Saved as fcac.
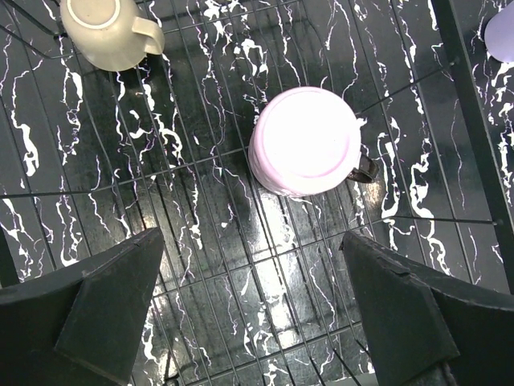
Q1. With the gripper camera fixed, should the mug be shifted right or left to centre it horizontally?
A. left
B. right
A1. B

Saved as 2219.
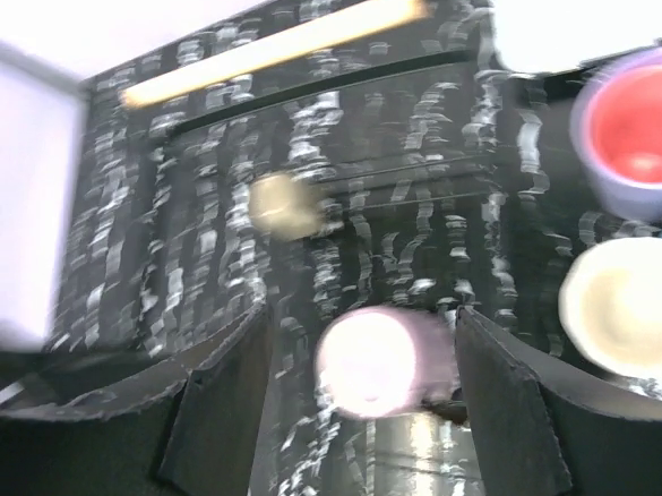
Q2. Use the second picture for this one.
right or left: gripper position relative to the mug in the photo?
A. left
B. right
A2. A

